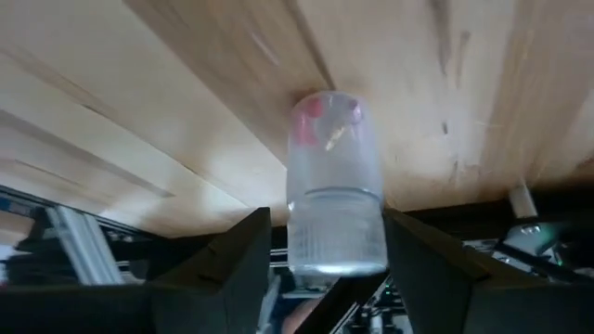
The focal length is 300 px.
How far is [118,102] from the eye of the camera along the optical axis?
11.4 centimetres

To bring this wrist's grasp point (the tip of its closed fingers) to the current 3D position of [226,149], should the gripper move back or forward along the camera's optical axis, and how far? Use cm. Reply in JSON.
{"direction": "forward", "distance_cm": 3.5}

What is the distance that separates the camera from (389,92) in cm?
10.8

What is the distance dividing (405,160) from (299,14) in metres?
0.096

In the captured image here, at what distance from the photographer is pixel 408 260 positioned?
0.278 feet

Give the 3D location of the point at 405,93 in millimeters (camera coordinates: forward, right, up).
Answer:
(109, 38, 27)

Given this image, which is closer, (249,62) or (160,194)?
(249,62)

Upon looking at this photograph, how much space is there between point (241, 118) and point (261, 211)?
0.134 feet

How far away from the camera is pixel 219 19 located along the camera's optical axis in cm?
8.3

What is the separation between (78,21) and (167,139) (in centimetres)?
6.1

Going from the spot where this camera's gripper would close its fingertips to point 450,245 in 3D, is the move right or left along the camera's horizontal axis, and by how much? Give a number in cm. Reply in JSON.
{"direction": "right", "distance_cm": 2.7}

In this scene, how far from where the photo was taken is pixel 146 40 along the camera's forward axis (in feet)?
0.293

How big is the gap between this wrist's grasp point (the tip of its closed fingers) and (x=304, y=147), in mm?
27

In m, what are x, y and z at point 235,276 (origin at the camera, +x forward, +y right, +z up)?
(0.066, -0.015, -0.024)

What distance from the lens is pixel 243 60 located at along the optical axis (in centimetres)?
9.6

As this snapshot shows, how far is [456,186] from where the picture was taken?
179mm

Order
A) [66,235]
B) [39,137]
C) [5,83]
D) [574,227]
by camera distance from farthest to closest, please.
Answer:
[66,235], [574,227], [39,137], [5,83]

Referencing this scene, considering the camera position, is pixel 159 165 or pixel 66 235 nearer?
pixel 159 165

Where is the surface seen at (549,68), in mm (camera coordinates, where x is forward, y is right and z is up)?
(97, 81, 32)

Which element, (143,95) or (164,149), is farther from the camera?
(164,149)

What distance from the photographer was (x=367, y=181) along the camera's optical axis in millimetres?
107

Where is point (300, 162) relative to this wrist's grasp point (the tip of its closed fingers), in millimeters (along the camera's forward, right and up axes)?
(2, -11, 20)

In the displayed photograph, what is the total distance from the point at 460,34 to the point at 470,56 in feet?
0.033

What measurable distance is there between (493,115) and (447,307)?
86 mm

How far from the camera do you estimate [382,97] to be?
0.111 metres

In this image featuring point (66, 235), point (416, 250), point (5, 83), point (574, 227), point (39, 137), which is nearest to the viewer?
point (416, 250)

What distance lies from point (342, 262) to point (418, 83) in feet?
0.217
